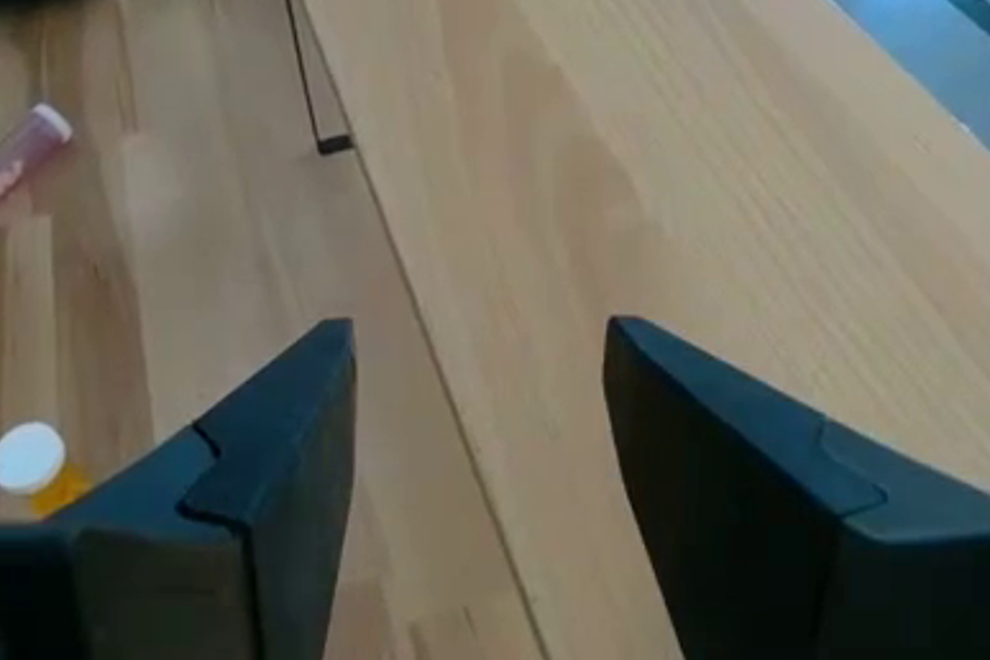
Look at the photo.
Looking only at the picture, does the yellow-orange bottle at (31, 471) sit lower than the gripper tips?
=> Yes.
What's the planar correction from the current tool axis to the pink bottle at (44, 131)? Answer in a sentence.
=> The sideways and vertical offset from the gripper's axis to the pink bottle at (44, 131) is 23.0 centimeters to the left and 7.3 centimeters down.
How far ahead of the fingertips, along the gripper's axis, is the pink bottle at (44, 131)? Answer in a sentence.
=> That'd be 37.5 centimeters.
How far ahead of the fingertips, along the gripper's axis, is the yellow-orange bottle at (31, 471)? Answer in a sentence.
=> That'd be 15.9 centimeters.
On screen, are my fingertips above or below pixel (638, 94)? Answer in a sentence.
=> The fingertips appear below pixel (638, 94) in the shot.
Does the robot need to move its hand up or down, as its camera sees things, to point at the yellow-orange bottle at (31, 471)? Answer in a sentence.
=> Head down to aim at the yellow-orange bottle at (31, 471).
